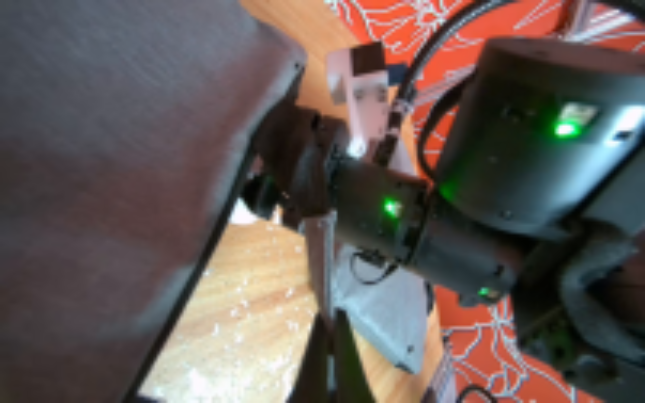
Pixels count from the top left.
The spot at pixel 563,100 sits seven centimetres from the camera.
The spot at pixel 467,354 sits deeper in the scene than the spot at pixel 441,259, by fifty-two centimetres.
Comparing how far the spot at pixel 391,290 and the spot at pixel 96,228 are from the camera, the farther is the spot at pixel 391,290.
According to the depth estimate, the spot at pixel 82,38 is eleven centimetres from the camera.
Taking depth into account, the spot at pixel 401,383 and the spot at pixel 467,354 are thirty-eight centimetres apart.
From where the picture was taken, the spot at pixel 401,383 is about forty-one centimetres away.
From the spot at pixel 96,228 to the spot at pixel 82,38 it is eight centimetres.
